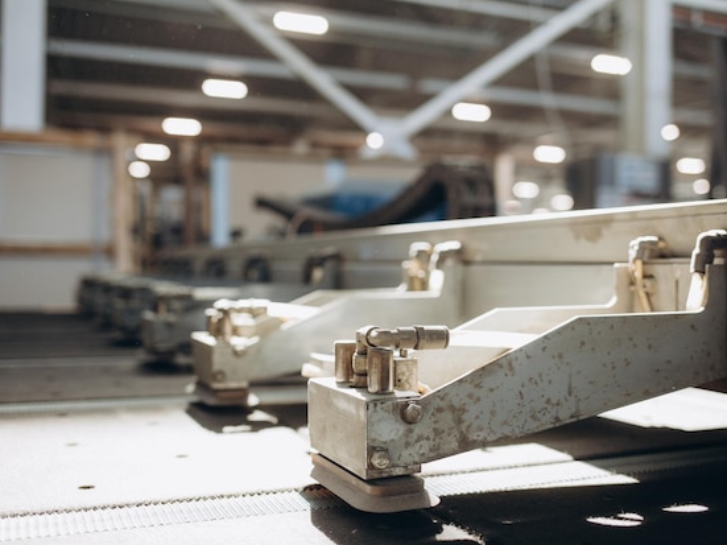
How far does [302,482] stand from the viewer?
1.27 m

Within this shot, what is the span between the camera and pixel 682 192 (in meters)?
16.1

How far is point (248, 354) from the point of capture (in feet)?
6.18

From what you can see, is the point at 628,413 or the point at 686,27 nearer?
the point at 628,413

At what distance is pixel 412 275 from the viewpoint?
7.21 ft

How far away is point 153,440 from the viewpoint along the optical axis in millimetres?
1604

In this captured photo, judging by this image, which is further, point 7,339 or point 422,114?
point 422,114

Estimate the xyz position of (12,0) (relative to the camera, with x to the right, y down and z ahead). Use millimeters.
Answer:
(-2197, -1702, 4533)

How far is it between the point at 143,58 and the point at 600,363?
7.40 metres

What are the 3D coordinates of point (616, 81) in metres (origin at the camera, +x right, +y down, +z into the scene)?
(3.11, -2.35, 9.01)

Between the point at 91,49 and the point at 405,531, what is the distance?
6990mm

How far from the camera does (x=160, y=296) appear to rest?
108 inches

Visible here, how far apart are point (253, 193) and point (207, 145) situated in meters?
0.92

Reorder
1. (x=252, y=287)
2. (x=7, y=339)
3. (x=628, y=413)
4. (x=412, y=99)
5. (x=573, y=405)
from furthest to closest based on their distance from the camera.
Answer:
(x=412, y=99) → (x=7, y=339) → (x=252, y=287) → (x=628, y=413) → (x=573, y=405)

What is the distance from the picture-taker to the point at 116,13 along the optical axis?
19.3 ft

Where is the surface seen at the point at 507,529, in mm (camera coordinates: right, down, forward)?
(203, 363, 1034)

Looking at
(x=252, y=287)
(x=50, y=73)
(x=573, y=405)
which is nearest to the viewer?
(x=573, y=405)

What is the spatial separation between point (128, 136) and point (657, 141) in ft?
19.8

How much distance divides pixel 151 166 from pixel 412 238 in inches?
544

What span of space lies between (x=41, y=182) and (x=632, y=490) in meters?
8.78

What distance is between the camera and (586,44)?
7.58 meters

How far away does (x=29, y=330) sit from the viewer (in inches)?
183
